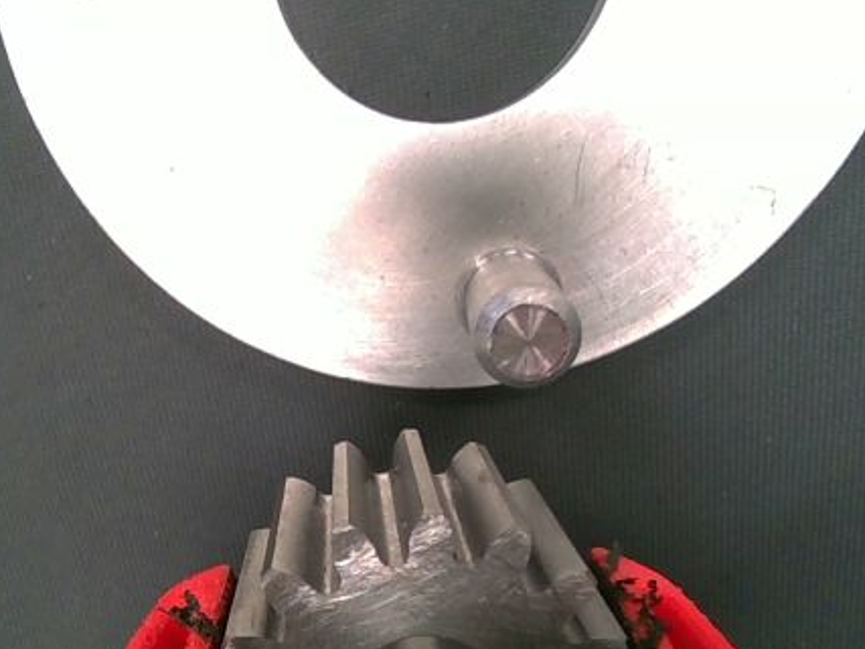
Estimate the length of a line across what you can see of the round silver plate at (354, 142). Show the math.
Real size ≈ 12.2 cm
Opposite edges: (47, 142), (853, 142)
Size in pixels = 853 − 47 = 806 px
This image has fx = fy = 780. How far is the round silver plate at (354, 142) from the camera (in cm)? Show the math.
Depth = focal length × real size ÷ size in pixels = 780 × 12.2 ÷ 806 = 11.8 cm
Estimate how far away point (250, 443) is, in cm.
14.6
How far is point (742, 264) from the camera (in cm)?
12.2
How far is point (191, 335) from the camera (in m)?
0.138
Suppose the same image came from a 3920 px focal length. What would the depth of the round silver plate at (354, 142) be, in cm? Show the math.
Depth = focal length × real size ÷ size in pixels = 3920 × 12.2 ÷ 806 = 59.3 cm
